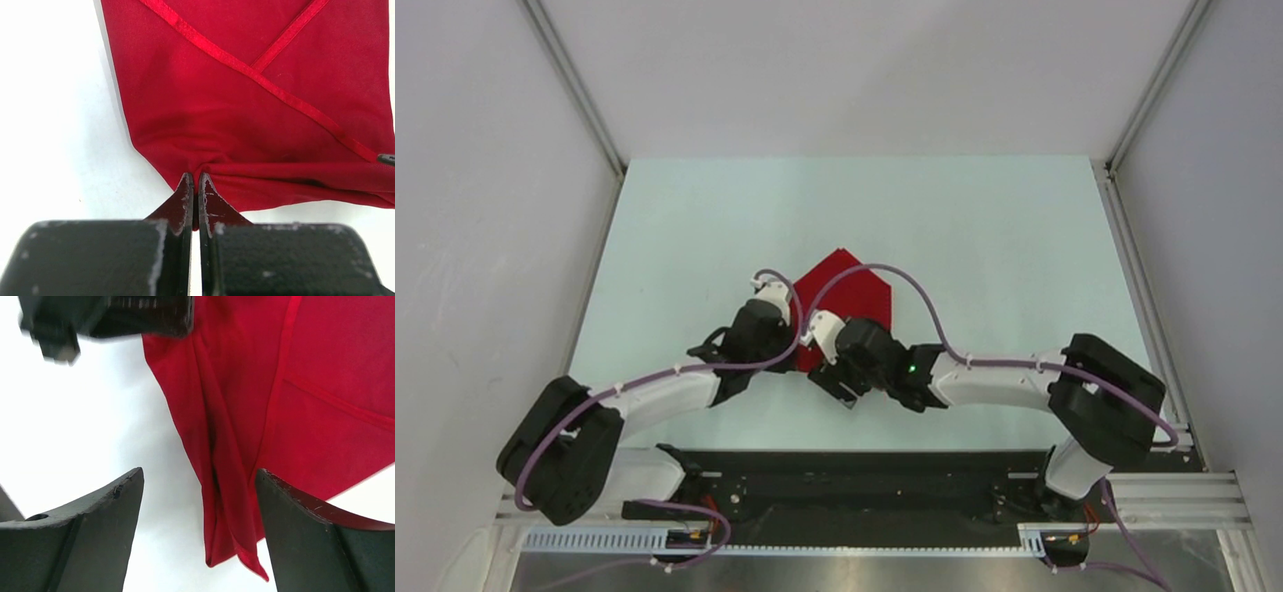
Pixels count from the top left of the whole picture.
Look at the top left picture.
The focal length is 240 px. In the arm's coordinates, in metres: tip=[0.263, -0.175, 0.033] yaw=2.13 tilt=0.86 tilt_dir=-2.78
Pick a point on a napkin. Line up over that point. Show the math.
Napkin: at (247, 105)
Going straight down, the gripper lands at: (188, 172)
Gap right in the picture ~ 0.044 m
Gap up in the picture ~ 0.049 m
Picture right, in the arm's axes = (cos(yaw), sin(yaw)) = (cos(2.13), sin(2.13)) = (-0.531, 0.848)
Picture up, in the arm's axes = (-sin(yaw), cos(yaw)) = (-0.848, -0.531)
Move = gap right * picture right + gap up * picture up = 0.044 * (-0.531, 0.848) + 0.049 * (-0.848, -0.531) = (-0.065, 0.011) m
New position = tip + move = (0.263, -0.175) + (-0.065, 0.011) = (0.198, -0.164) m
Length of the move = sqrt((-0.065)**2 + 0.011**2) = 0.066 m
Lined up already (within 0.02 m)? 0.066 >= 0.02, so no
